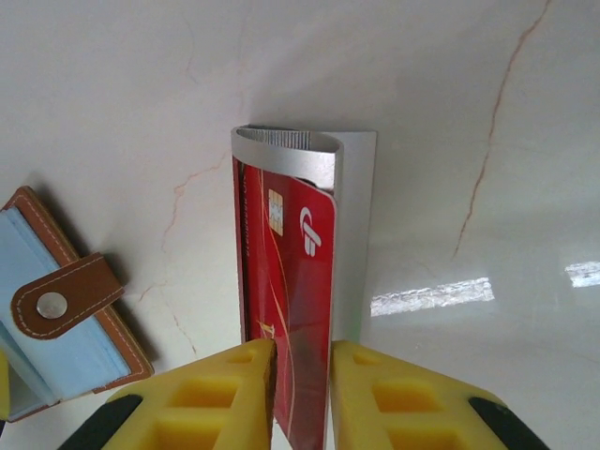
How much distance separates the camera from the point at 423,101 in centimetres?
10.5

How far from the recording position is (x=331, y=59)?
11.0 cm

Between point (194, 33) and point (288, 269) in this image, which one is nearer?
point (288, 269)

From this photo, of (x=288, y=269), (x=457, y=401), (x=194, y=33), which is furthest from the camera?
(x=194, y=33)

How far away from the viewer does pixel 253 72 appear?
0.119 metres

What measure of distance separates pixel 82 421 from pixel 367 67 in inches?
10.28

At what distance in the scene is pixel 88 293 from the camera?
0.150m

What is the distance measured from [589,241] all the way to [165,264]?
151 mm

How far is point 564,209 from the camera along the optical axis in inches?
4.02

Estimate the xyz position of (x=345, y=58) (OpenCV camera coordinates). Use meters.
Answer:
(0.014, -0.049, 0.108)

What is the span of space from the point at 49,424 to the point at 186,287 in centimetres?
18.0

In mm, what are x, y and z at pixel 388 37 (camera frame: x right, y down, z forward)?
(25, -53, 103)

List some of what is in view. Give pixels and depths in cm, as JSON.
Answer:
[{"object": "red card", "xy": [286, 272], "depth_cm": 9.4}]

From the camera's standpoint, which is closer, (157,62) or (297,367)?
(297,367)

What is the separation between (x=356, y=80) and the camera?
0.109 m

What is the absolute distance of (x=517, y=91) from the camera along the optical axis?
9.7 cm

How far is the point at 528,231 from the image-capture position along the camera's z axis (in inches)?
4.22
